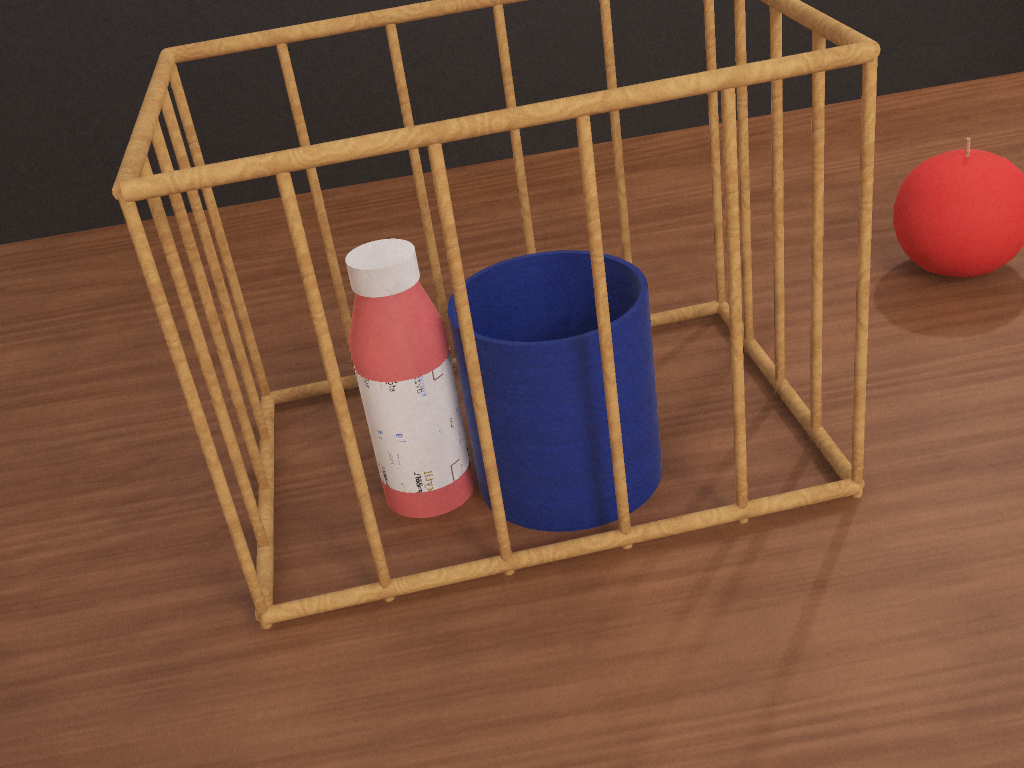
Is it the case that point (150,361) is closer to the camera than the mug at (561,387)?
Answer:
No.
How far is the bottle at (407,382) from where the picture was taken in inches?
Answer:
19.5 in.
Given point (889,202) and point (936,181), return the one farther from the camera.
Answer:
Point (889,202).
How far is point (311,288) from me, looking through this camera in inches?
Answer:
16.1 in.
Range to point (478,664) in inches?
Answer:
17.7 in.
If I drew a straight line from the mug at (561,387) to point (936,181), how long would it be in inches?
Answer:
11.3 in.
How far into the scene is point (71,612), counting from the camera in inches?
Answer:
20.1 in.
